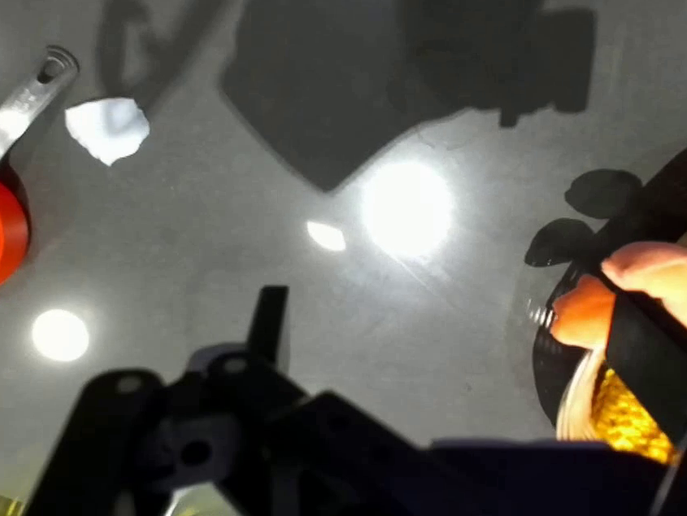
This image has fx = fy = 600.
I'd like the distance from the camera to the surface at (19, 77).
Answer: 12.6 in
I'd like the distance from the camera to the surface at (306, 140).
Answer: 12.5 in
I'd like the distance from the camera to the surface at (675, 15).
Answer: 11.2 in
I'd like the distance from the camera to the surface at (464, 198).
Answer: 12.6 in
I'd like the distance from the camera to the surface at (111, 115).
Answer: 12.6 in
